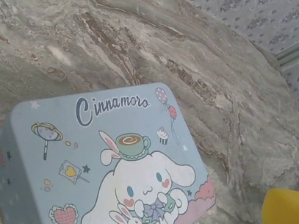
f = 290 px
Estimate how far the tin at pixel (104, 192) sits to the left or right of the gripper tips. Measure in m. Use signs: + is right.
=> -0.009
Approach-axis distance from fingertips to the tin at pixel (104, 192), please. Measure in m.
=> 0.084
